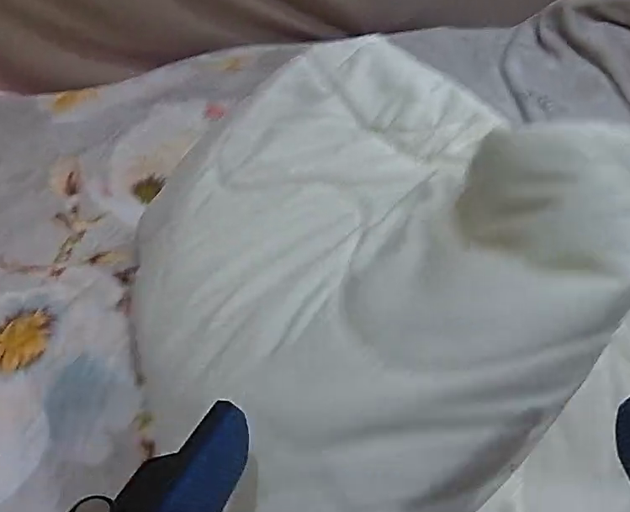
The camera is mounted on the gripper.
Roughly how far is the point at (108, 32) from the point at (629, 27) in the actual scene in cm? Answer in JSON. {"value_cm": 63.5}
Estimate the distance from the camera to the point at (112, 333). In cm, please. Answer in JSON. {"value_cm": 32.1}
Does the camera see the point at (582, 467) at a greater distance than the point at (184, 17)? Answer in JSON. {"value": false}
